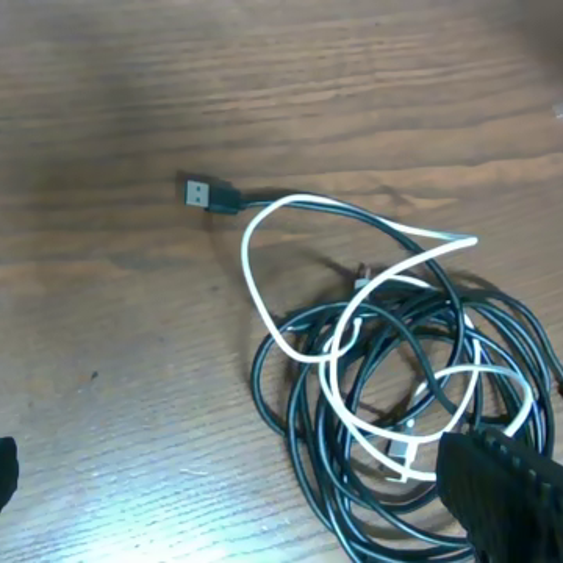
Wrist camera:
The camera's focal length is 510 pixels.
left or right from the jaws to the free USB plug @ (200,194)	left
the free USB plug @ (200,194) forward distance from tips along the approach axis (cm)	19.2
